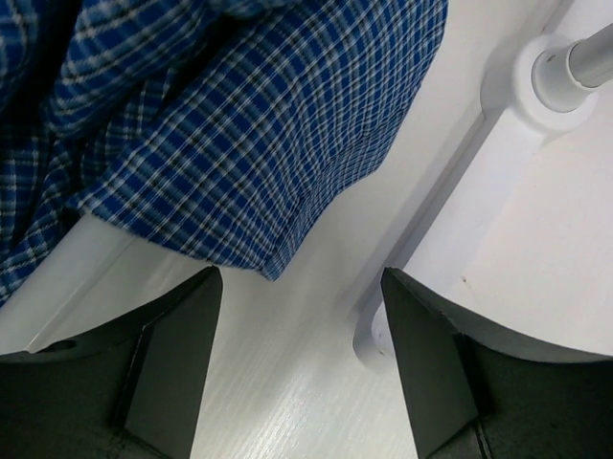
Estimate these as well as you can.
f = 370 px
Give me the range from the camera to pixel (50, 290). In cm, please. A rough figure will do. Close to 9 cm.
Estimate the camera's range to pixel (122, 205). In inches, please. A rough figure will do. About 4 in.
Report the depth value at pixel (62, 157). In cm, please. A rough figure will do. Estimated at 11 cm.
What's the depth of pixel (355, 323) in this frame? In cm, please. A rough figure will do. Looks like 21 cm.
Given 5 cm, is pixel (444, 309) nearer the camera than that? no
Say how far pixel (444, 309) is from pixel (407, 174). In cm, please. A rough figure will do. My estimate is 13 cm.
